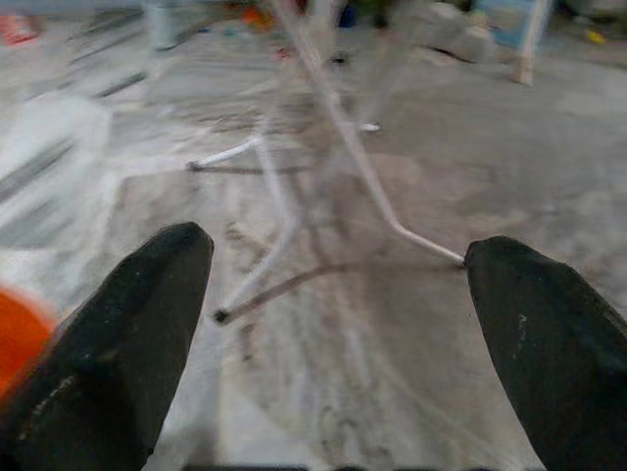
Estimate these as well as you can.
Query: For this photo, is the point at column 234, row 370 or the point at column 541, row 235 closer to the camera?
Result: Closer: the point at column 234, row 370
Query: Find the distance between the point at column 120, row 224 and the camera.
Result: Depth: 105.2 centimetres.
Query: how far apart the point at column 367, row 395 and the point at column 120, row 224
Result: Roughly 74.4 centimetres in a straight line.
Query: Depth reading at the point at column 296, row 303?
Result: That's 92.2 centimetres.
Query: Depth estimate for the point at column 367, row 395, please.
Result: Somewhere near 80.7 centimetres.
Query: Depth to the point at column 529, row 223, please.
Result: The point at column 529, row 223 sits about 106.1 centimetres away.
